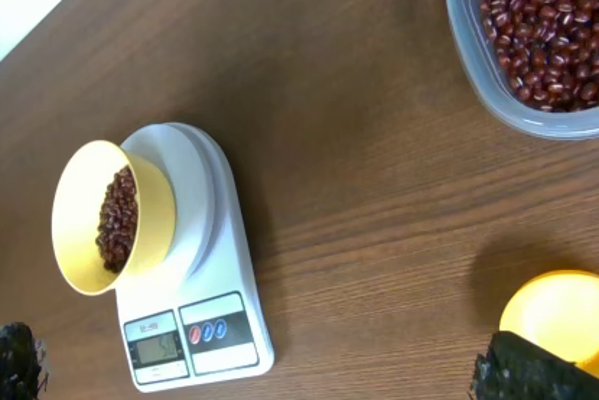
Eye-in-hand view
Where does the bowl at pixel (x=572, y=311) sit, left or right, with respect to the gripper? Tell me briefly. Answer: Right, no doubt.
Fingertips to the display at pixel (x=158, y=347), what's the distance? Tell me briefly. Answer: 33.2 cm in a straight line.
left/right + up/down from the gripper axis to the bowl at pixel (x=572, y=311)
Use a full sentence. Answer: It's 15.0 cm right and 8.1 cm down in the gripper's frame.
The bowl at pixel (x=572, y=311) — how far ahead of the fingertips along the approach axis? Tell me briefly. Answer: The bowl at pixel (x=572, y=311) is 10.9 cm ahead.
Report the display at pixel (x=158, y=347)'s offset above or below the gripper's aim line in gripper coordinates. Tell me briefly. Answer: It's 22.2 cm down in the gripper's frame.
